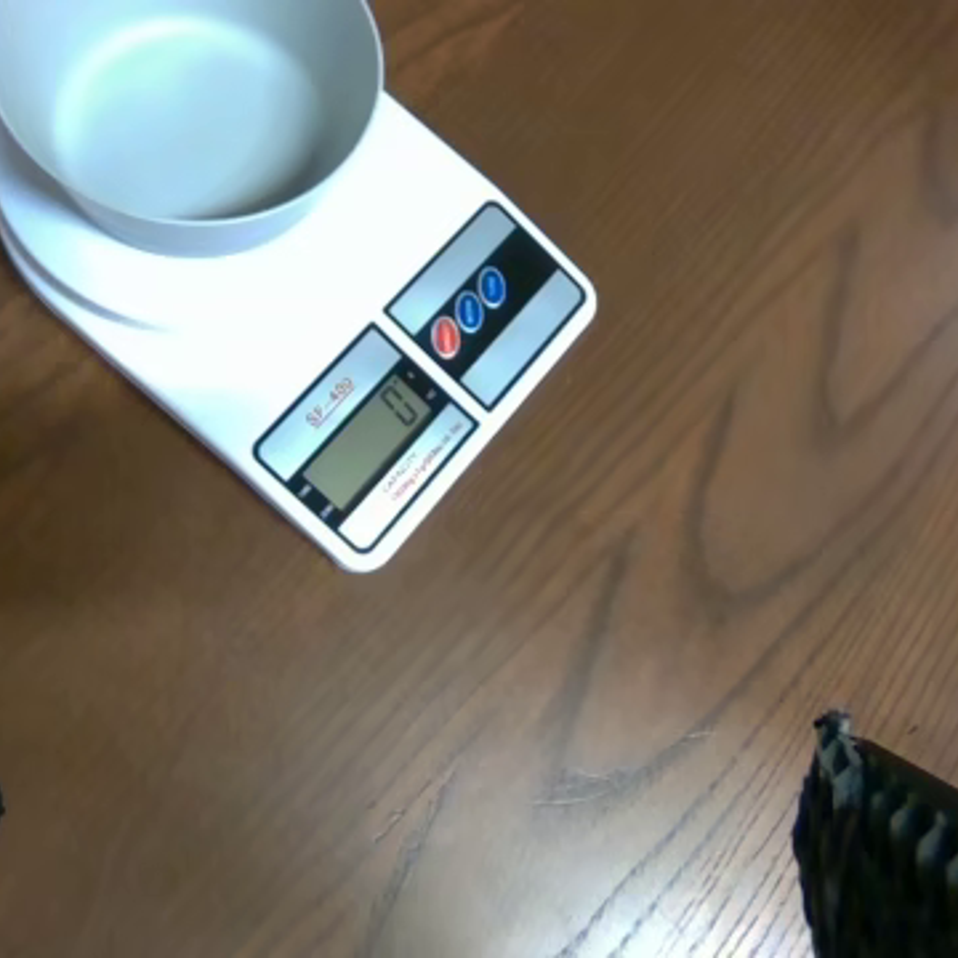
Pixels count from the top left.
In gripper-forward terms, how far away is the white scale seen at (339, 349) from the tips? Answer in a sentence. In the gripper's forward direction, the gap from the tips to the white scale measures 9.1 inches.
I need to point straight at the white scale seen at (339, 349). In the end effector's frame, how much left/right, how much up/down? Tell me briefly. Shift 0.9 inches left and 0.9 inches down.
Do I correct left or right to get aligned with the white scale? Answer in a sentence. In this image, the white scale sits on the gripper's left.
